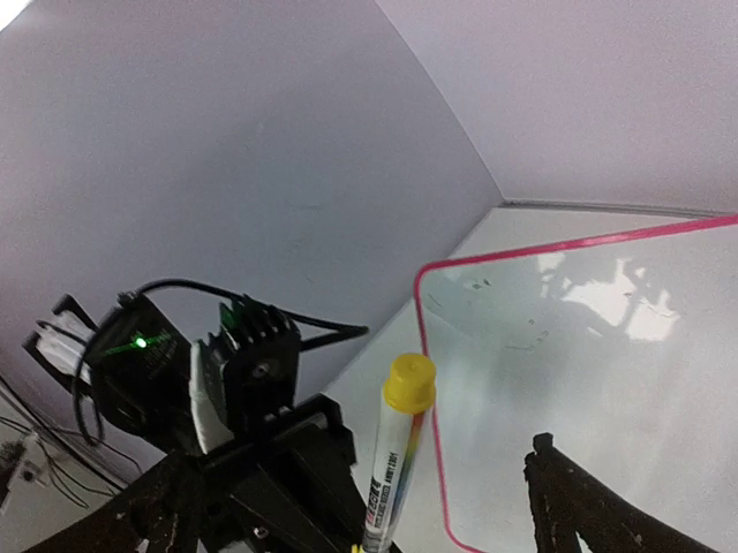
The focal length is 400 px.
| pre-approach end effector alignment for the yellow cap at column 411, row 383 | 0.8 cm to the right / 3.5 cm up. |
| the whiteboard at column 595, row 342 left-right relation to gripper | Right. |
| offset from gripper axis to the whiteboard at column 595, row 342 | 15.5 cm to the right / 5.5 cm down. |
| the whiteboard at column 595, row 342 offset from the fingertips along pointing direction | 12.7 cm. |
